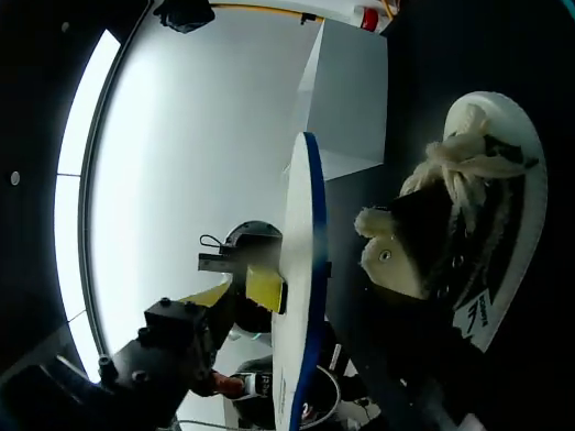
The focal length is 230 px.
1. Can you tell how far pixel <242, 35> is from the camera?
142 cm
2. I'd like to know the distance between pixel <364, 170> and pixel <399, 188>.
14 cm
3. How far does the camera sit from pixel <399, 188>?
31 cm
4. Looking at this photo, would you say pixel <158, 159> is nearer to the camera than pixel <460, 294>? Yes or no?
No
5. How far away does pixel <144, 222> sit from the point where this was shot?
157 cm
